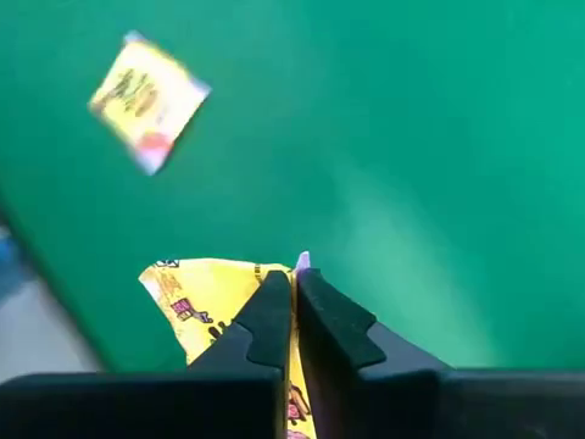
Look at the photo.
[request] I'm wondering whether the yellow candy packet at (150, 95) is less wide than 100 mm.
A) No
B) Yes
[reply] B
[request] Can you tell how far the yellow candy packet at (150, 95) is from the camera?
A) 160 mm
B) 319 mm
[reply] B
